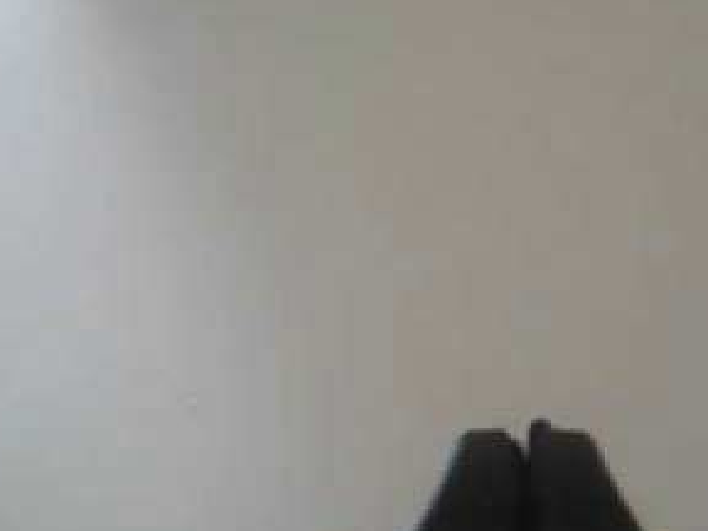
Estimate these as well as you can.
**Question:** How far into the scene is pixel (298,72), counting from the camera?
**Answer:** Estimated at 36.8cm.

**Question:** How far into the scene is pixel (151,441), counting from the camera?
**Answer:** Estimated at 28.4cm.

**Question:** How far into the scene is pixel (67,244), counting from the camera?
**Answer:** Estimated at 33.6cm.

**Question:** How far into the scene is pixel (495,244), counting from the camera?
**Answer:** Estimated at 30.4cm.

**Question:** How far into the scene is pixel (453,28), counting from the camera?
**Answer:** Estimated at 37.0cm.

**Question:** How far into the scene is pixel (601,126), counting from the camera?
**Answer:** Estimated at 32.7cm.

